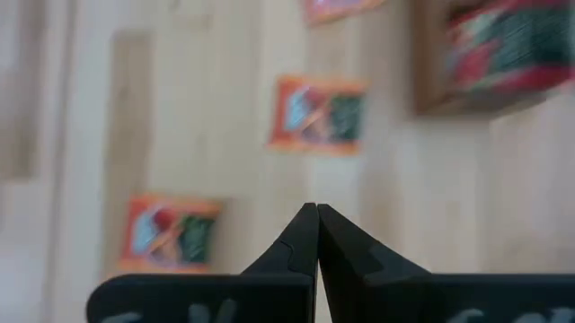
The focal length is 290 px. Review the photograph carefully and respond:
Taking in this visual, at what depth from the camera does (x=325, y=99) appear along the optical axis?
25.7 cm

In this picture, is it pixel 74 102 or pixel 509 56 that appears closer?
pixel 509 56

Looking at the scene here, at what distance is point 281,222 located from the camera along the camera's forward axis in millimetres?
251

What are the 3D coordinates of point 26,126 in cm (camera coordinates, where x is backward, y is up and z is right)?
(-25.7, 3.3, -23.3)

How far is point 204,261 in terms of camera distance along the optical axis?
0.247 m

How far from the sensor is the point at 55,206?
25.1cm

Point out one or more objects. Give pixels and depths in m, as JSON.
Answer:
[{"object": "loose sachets", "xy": [319, 114], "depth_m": 0.255}]

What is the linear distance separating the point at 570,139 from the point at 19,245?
49.4 centimetres

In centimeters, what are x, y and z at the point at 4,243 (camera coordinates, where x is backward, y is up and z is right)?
(-24.9, -6.9, -24.5)

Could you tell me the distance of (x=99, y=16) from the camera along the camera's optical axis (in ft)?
0.869

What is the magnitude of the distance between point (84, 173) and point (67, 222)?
45 millimetres

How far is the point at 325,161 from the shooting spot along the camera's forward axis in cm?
25.5

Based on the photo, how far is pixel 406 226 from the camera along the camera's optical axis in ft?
0.823

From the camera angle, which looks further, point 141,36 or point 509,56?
point 141,36

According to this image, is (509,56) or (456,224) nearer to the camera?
(509,56)

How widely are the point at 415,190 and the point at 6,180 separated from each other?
359 mm

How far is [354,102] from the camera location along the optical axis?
25.7cm

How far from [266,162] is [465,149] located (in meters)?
0.178
